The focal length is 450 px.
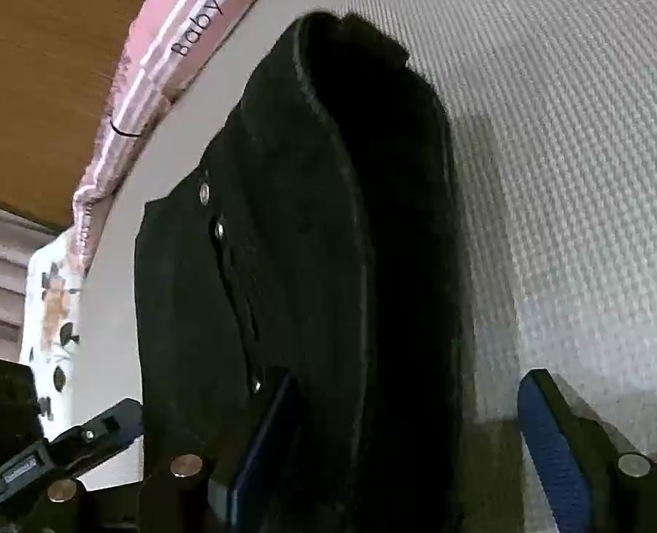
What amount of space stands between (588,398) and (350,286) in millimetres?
70

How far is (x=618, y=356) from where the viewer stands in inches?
3.82

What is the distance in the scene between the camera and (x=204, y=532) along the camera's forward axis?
0.217ft

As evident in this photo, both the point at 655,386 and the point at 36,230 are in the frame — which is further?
the point at 36,230

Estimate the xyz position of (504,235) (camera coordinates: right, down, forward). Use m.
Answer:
(0.055, -0.010, 0.135)

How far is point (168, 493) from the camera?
0.233 ft

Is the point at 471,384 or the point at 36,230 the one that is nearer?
the point at 471,384

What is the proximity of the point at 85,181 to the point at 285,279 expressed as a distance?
79.7 centimetres

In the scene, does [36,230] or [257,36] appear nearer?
[257,36]

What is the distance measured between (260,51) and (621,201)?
13.42 inches

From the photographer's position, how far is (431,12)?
193 mm

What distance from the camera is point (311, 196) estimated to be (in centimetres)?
11.8

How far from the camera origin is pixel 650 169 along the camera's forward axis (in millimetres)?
99

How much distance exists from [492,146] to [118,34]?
76.8 centimetres

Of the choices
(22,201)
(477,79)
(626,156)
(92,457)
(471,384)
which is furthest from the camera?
(22,201)

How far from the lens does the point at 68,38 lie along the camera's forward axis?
64.4cm

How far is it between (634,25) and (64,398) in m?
0.994

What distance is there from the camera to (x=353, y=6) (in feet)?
0.836

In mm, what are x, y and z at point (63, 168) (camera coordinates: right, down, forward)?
(-701, -244, 1008)

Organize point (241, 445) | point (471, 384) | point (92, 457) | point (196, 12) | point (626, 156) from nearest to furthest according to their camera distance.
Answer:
point (241, 445) < point (626, 156) < point (471, 384) < point (92, 457) < point (196, 12)

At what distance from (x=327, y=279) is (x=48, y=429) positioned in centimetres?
99.5

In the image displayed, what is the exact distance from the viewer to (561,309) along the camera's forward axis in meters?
0.114

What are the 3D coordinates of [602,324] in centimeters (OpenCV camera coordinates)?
(7.2, 1.6, 10.3)
